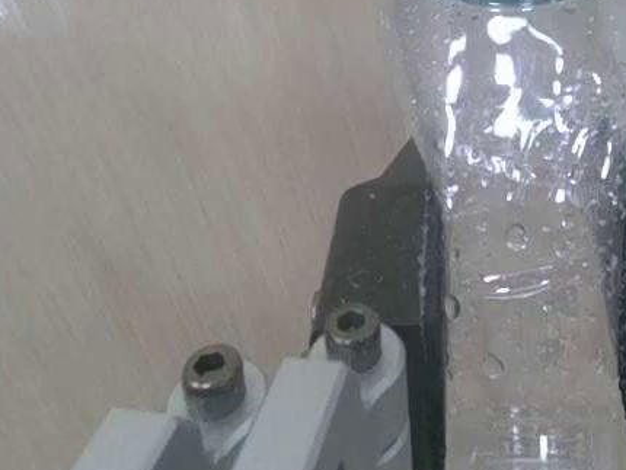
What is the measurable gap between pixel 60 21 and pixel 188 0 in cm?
5.7

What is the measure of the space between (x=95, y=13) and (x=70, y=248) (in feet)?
0.28

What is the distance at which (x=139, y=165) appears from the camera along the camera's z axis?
31.5cm

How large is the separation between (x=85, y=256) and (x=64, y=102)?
0.06m

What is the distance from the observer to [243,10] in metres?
0.33

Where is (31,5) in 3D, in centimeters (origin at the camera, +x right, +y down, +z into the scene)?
(-12.5, -7.9, 35.0)

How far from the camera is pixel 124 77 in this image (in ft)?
1.08

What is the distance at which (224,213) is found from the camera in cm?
30.0

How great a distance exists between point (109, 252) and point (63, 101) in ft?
0.20

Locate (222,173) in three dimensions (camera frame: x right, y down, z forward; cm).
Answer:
(-3.6, -1.9, 30.6)

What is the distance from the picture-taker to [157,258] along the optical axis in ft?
0.99

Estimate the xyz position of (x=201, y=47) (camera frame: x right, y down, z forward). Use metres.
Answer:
(-0.048, -0.063, 0.327)

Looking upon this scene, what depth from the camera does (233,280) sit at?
290 mm

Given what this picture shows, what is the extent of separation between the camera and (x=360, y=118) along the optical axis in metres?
0.30

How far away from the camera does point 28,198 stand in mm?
322

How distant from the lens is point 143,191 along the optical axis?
1.025 feet

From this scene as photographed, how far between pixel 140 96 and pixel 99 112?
0.057 feet
